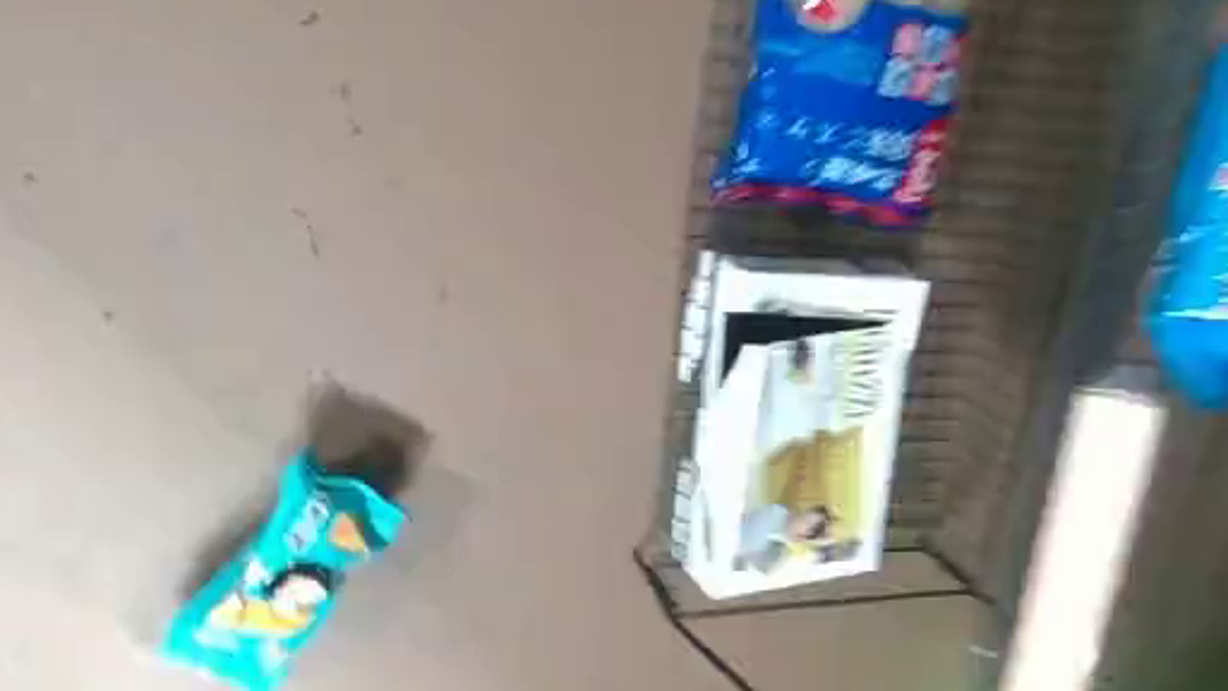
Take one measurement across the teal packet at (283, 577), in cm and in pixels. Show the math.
Real span ≈ 11.0 cm
Edges: (213, 672), (357, 481)
Apparent span = √((357 − 213)² + (672 − 481)²) = 239 px
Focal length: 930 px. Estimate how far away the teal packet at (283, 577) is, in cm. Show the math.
Distance = focal length × real span ÷ apparent span = 930 × 11.0 ÷ 239 = 42.8 cm
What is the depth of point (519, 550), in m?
0.474
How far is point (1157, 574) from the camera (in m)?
0.632
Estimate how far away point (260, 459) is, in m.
0.416
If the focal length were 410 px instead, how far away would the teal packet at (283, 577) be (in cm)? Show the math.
Distance = focal length × real span ÷ apparent span = 410 × 11.0 ÷ 239 = 18.9 cm
